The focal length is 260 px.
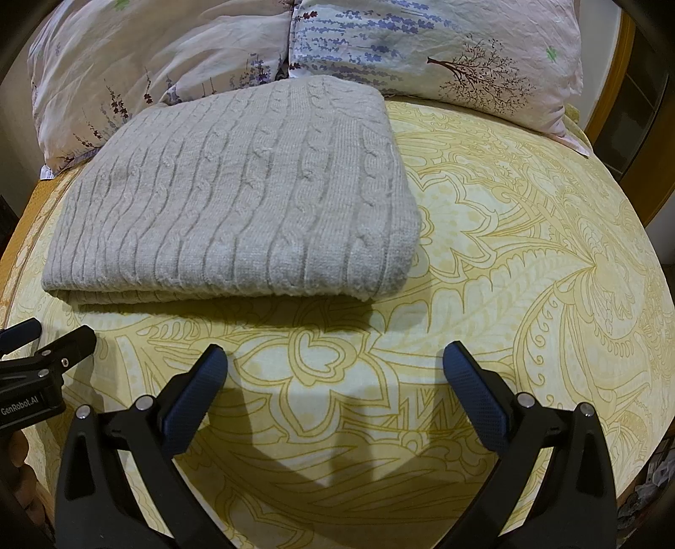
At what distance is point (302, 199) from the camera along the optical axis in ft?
0.329

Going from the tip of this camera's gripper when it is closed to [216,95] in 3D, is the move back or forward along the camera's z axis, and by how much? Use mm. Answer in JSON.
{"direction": "forward", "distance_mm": 21}

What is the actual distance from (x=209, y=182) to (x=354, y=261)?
8.4 centimetres

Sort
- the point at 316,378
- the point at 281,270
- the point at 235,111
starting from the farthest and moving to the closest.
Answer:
the point at 235,111
the point at 316,378
the point at 281,270

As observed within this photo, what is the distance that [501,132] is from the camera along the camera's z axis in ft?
0.715

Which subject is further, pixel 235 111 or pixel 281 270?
pixel 235 111

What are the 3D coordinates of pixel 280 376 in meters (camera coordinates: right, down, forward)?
(-0.024, 0.043, 0.104)

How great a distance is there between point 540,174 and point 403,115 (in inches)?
6.05

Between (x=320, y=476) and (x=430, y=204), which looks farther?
(x=430, y=204)

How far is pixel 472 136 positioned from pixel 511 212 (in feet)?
0.352

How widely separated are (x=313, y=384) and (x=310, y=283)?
4.8 centimetres

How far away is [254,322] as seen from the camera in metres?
0.117

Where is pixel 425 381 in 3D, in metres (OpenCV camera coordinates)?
(0.039, 0.046, 0.103)

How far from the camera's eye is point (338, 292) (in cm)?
8.6

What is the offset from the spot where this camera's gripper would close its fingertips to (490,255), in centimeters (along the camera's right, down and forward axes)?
(9.1, -4.9, 0.7)

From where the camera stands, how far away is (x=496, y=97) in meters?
0.202

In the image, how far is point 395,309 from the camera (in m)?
0.120

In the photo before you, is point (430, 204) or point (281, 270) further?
point (430, 204)

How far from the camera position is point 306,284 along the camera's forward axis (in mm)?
84

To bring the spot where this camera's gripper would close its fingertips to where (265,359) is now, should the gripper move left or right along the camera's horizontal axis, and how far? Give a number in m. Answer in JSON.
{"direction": "left", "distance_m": 0.033}

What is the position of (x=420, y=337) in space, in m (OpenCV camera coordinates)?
(0.039, 0.028, 0.113)

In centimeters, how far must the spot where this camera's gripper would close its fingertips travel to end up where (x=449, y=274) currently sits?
7.0

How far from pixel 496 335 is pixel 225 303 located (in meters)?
0.139

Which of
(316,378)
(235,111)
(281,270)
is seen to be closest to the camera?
(281,270)

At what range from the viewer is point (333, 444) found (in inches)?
3.54

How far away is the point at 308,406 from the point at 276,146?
0.393ft

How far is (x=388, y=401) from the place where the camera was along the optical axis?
0.325 ft
